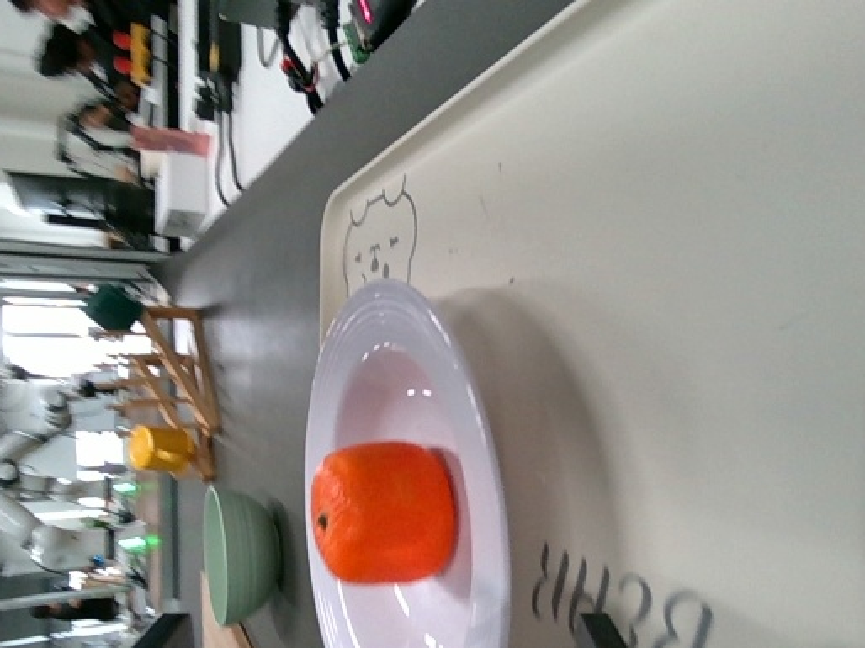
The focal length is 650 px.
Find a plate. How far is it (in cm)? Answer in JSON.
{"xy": [408, 647], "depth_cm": 31.1}
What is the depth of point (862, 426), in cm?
13.7
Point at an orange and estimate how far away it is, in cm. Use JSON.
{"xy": [386, 514], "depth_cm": 27.2}
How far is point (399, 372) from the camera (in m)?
0.312
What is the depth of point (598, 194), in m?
0.213
